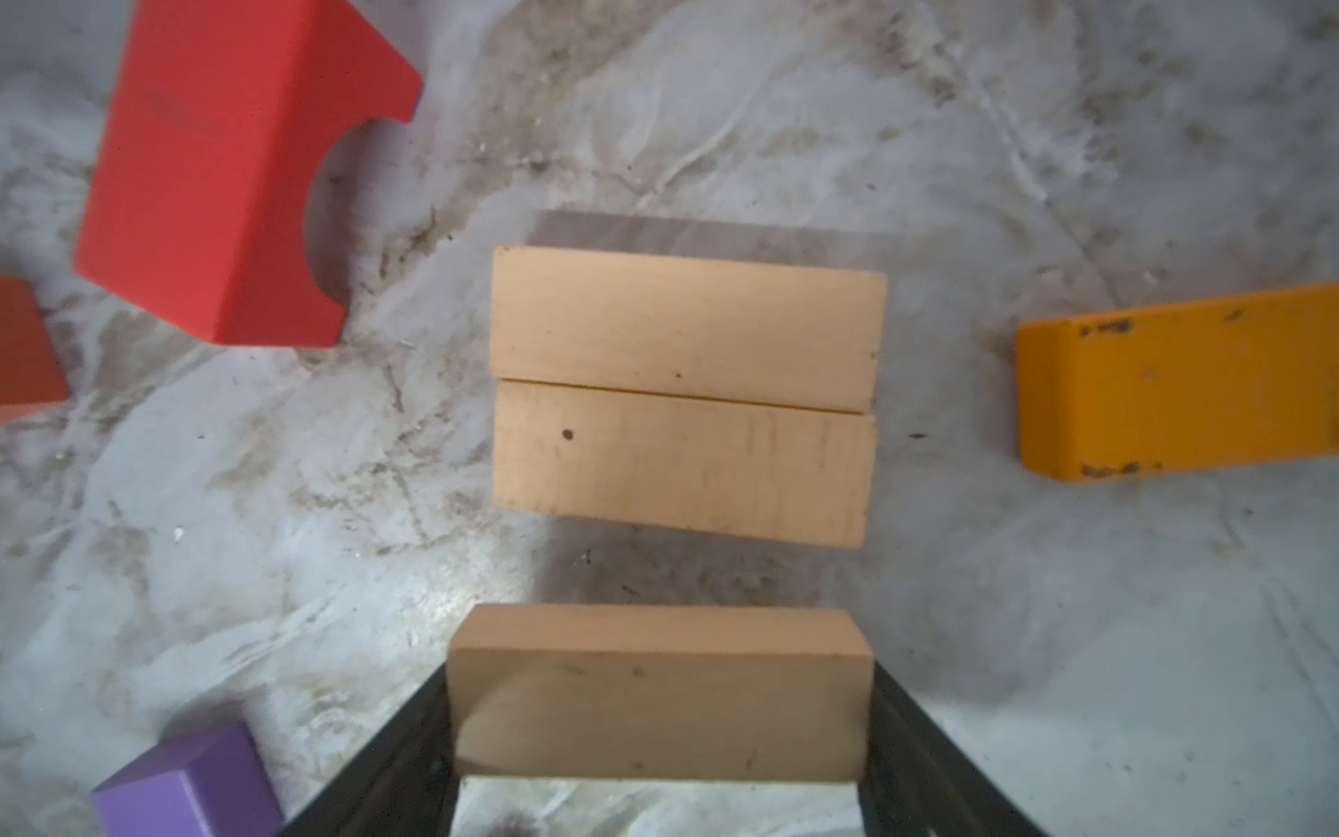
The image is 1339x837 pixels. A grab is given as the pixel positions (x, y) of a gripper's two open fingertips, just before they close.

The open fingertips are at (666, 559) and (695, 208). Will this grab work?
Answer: Yes

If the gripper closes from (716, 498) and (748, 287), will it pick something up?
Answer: No

